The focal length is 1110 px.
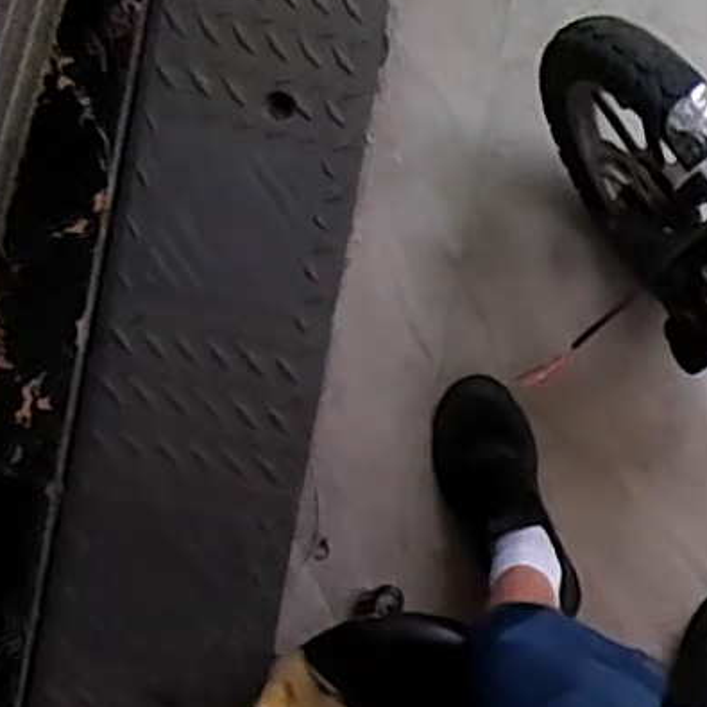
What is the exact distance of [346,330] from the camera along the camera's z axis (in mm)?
1266

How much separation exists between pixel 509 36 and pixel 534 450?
462mm

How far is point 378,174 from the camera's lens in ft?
4.13

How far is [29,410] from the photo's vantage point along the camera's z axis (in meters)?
1.24

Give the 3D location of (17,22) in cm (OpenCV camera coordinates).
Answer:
(-37.3, -36.6, 126.1)

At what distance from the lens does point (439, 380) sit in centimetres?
124.5

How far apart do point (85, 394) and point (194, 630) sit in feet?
0.96

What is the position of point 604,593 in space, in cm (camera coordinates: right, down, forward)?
(27.7, 26.5, 120.8)

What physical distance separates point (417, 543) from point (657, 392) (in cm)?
31.2

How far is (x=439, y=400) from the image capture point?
1.24 m

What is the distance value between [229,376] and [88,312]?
0.561ft

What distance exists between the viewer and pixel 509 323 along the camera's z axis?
1.24 meters

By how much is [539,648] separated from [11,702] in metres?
0.73

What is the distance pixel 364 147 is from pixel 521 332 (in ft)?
0.90

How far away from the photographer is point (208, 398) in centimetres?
125.2

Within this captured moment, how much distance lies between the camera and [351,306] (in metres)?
1.26

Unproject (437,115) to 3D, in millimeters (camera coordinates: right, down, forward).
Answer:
(94, -265, 1252)

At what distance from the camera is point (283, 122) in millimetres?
1261
